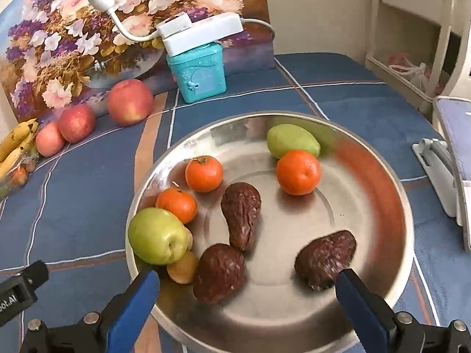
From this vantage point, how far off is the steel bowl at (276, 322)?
14.2 centimeters
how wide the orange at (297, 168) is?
3.8 centimeters
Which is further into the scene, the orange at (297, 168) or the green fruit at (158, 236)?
the orange
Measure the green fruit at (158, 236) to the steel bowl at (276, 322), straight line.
9.9 centimeters
